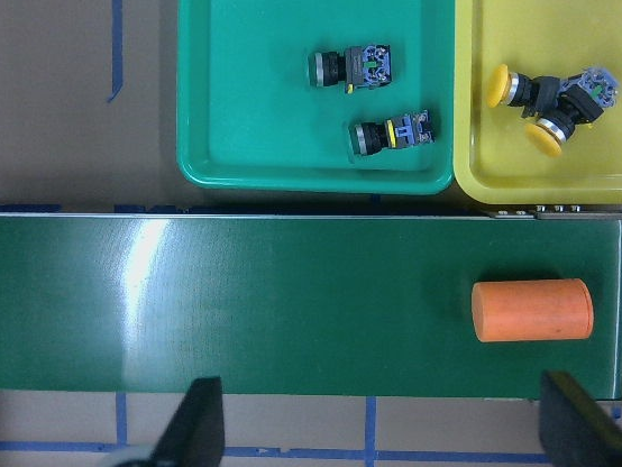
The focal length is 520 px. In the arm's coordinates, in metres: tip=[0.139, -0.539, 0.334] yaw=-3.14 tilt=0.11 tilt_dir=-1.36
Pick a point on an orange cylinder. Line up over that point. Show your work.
Orange cylinder: at (524, 310)
Where the gripper would land: (362, 266)
Error right in the image: about 0.124 m
Error up in the image: about -0.033 m
Image right, in the arm's axes = (cos(yaw), sin(yaw)) = (cos(-3.14), sin(-3.14)) = (-1.000, -0.002)
Image up, in the arm's axes = (-sin(yaw), cos(yaw)) = (0.002, -1.000)
Move = error right * image right + error up * image up = 0.124 * (-1.000, -0.002) + (-0.033) * (0.002, -1.000) = (-0.124, 0.033) m
Goal = tip + move = (0.139, -0.539) + (-0.124, 0.033) = (0.015, -0.506) m
Distance to move = sqrt((-0.124)^2 + 0.033^2) = 0.128 m
Already lined up (within 0.02 m)? 0.128 >= 0.02, so no
